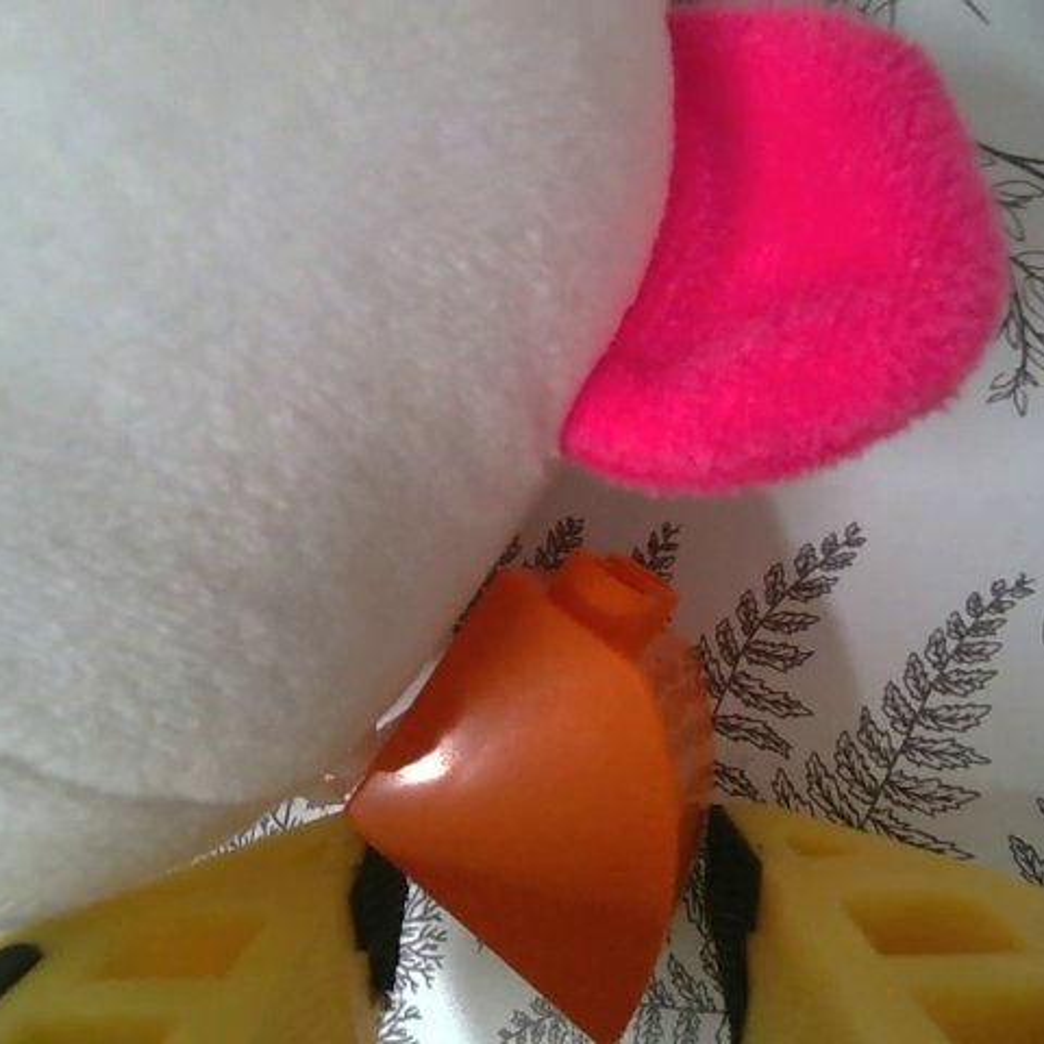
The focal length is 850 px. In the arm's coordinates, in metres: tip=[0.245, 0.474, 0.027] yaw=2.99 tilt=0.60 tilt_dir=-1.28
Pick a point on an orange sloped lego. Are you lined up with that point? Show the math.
Orange sloped lego: pixel (542, 784)
Spot straight below the gripper: (556, 844)
Error right in the picture ≈ 0.004 m
Error up in the picture ≈ 0.011 m
Picture right, in the arm's axes = (cos(yaw), sin(yaw)) = (cos(2.99), sin(2.99)) = (-0.989, 0.151)
Picture up, in the arm's axes = (-sin(yaw), cos(yaw)) = (-0.151, -0.989)
Move = error right × picture right + error up × picture up = 0.004 × (-0.989, 0.151) + 0.011 × (-0.151, -0.989) = (-0.006, -0.010) m
Goal = tip + move = (0.245, 0.474) + (-0.006, -0.010) = (0.239, 0.464) m
Distance to move = √((-0.006)² + (-0.010)²) = 0.012 m
Lined up (within 0.02 m)? 0.012 < 0.02, so yes
